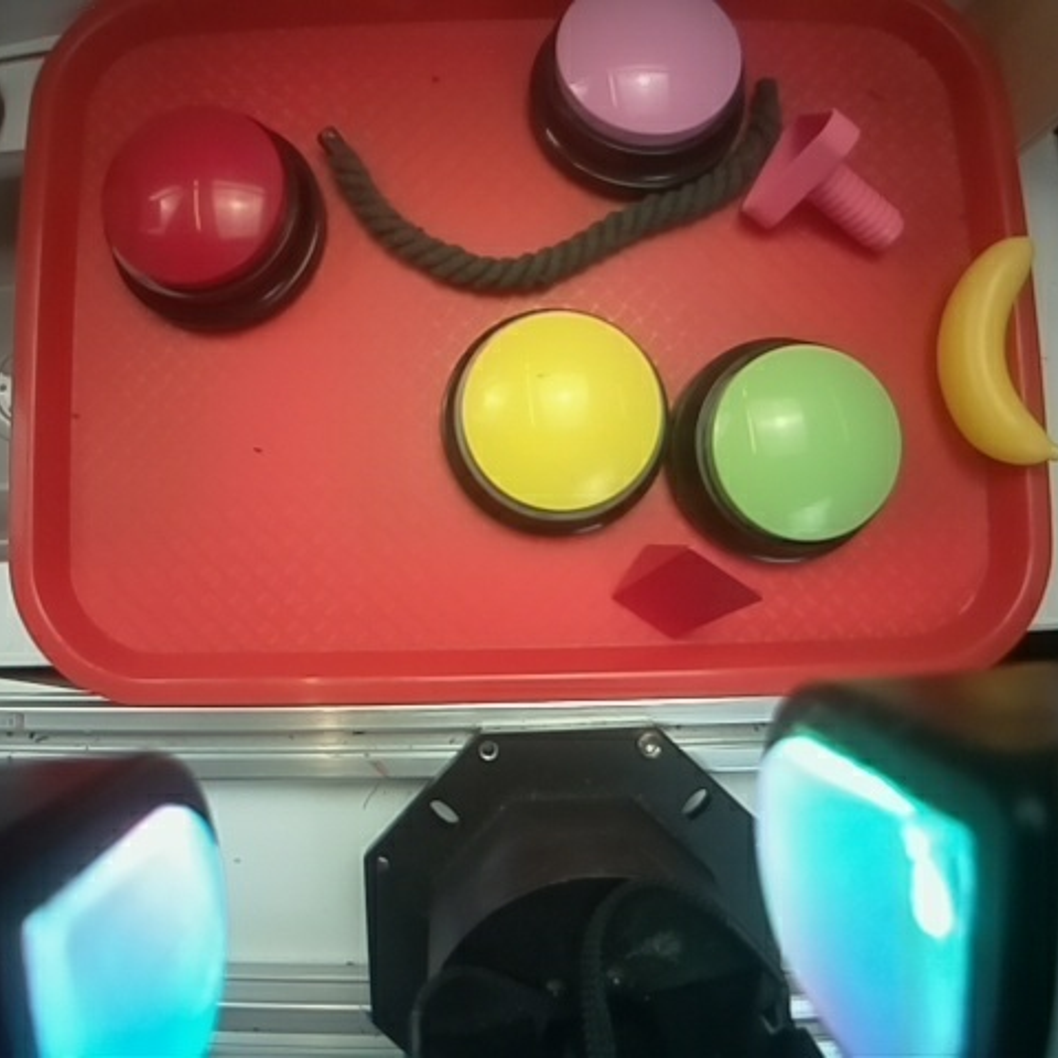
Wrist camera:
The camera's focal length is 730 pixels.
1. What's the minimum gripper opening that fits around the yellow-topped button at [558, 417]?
8 centimeters.
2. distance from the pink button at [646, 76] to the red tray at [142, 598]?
28 centimeters.
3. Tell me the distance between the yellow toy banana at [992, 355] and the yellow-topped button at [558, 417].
17 centimeters.
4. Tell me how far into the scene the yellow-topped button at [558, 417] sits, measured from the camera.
26 centimeters.
